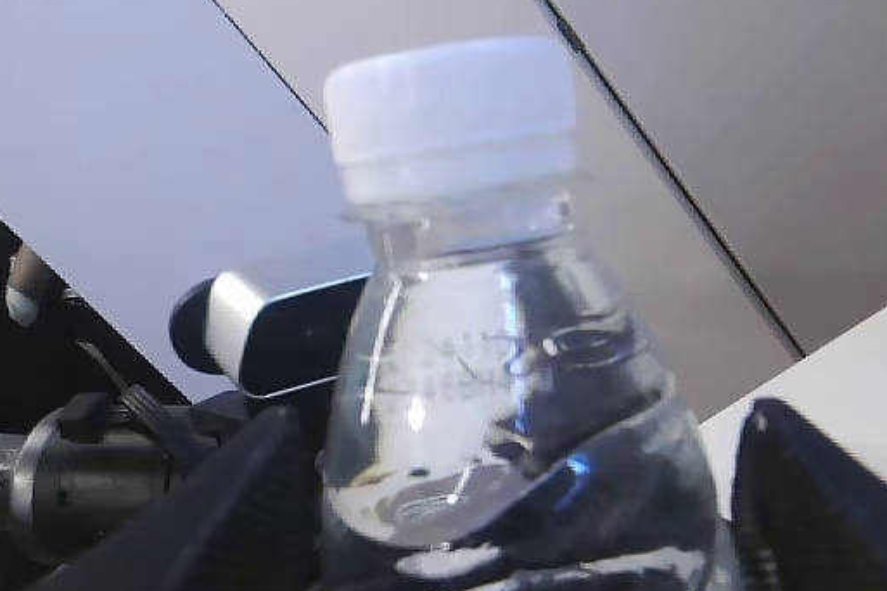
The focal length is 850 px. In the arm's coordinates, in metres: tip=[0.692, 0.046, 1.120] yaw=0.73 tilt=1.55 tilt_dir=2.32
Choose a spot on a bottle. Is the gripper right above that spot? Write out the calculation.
Bottle: at (488, 387)
Spot straight below the gripper: (516, 427)
Error right in the image ≈ 0.007 m (measured in the arm's xy plane; from this camera angle, the point appears left of the landing spot)
Error up in the image ≈ -0.016 m (measured in the arm's xy plane; from this camera angle, the point appears above the landing spot)
Image right, in the arm's axes = (cos(yaw), sin(yaw)) = (cos(0.73), sin(0.73)) = (0.745, 0.667)
Image up, in the arm's axes = (-sin(yaw), cos(yaw)) = (-0.667, 0.745)
Move = error right · image right + error up · image up = 0.007 · (0.745, 0.667) + (-0.016) · (-0.667, 0.745) = (0.016, -0.007) m
New position = tip + move = (0.692, 0.046) + (0.016, -0.007) = (0.708, 0.039) m
Distance to move = √(0.016² + (-0.007)²) = 0.017 m
Lined up (within 0.02 m)? 0.017 < 0.02, so yes
